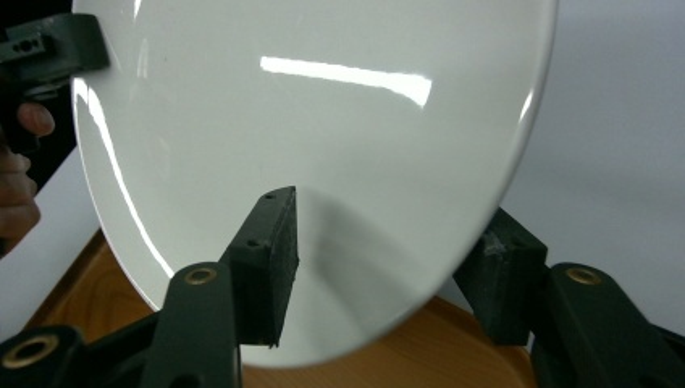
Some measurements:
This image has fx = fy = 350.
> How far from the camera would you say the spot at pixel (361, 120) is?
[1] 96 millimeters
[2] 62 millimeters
[1] 96 millimeters
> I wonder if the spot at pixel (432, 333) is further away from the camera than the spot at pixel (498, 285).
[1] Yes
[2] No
[1] Yes
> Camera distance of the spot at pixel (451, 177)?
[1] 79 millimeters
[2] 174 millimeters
[1] 79 millimeters
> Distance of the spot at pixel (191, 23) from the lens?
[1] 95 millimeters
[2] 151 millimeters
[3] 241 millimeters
[2] 151 millimeters
